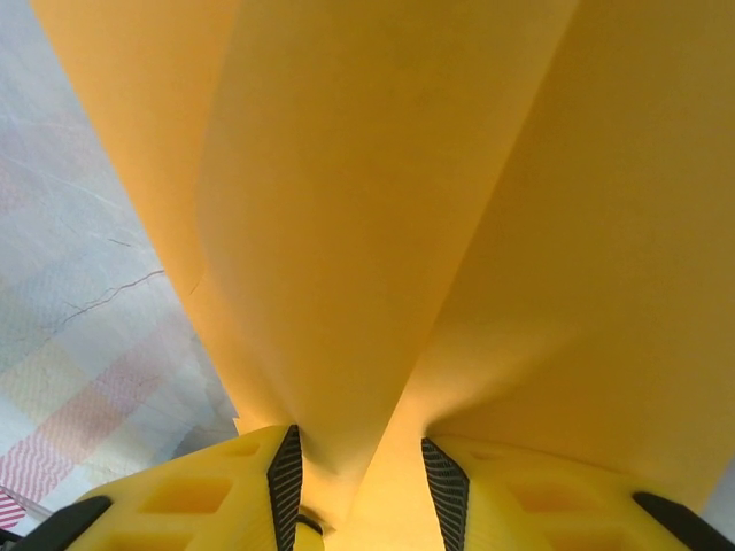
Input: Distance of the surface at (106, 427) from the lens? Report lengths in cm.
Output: 19.1 cm
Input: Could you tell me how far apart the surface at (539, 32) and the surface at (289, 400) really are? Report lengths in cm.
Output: 8.0 cm
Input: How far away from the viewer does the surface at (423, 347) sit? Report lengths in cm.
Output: 7.4 cm
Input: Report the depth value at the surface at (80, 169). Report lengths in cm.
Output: 8.9 cm
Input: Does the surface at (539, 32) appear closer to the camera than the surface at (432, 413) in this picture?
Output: yes
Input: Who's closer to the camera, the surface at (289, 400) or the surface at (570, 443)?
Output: the surface at (570, 443)
